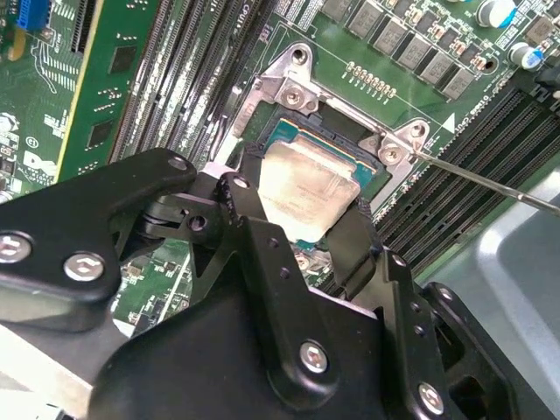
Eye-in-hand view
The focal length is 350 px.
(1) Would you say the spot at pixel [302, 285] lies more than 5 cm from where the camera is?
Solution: Yes.
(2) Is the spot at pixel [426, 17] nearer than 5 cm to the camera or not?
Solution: No.
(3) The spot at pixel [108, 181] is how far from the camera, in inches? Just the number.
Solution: 3.3
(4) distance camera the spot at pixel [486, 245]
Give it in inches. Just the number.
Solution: 6.5
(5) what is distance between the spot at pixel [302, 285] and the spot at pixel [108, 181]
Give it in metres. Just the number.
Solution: 0.052
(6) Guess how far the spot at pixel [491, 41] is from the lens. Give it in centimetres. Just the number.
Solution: 12.1
